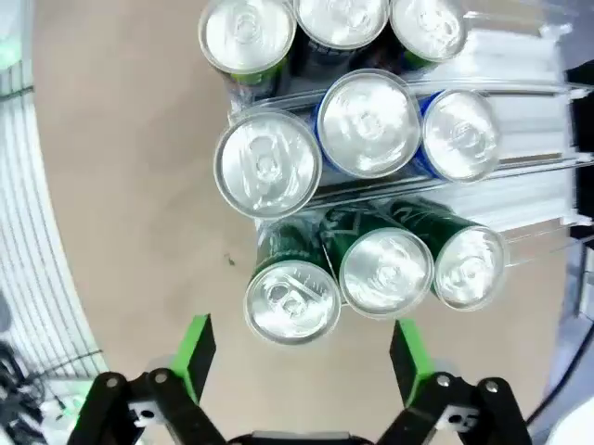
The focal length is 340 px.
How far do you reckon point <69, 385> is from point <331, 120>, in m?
About 0.663 meters.

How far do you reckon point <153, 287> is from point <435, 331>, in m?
About 0.307 meters.

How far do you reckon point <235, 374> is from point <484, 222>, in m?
About 0.313 meters.

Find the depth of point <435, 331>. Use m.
About 0.339 meters.

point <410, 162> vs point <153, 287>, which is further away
Point <153, 287>.

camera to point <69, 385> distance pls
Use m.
About 0.486 meters.

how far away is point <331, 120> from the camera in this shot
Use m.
About 0.150 meters.

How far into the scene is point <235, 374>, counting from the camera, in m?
About 0.344 meters.

